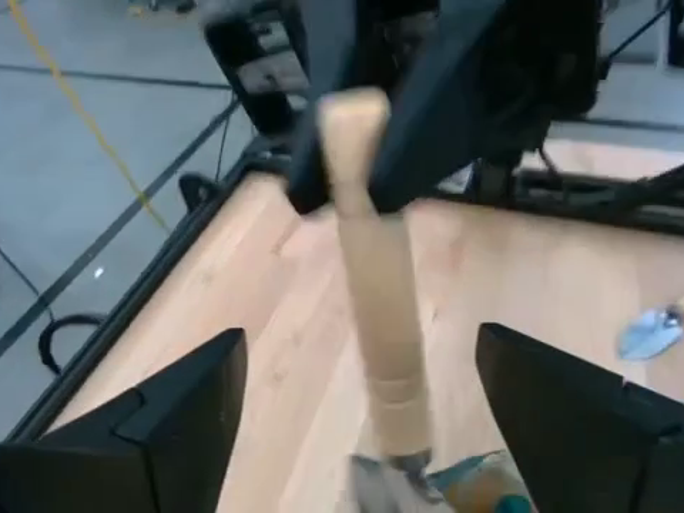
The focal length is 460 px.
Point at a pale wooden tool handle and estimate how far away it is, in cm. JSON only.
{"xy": [355, 109], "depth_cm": 10.0}
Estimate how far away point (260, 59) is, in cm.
18.7
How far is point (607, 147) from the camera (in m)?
0.662
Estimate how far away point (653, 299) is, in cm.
48.6
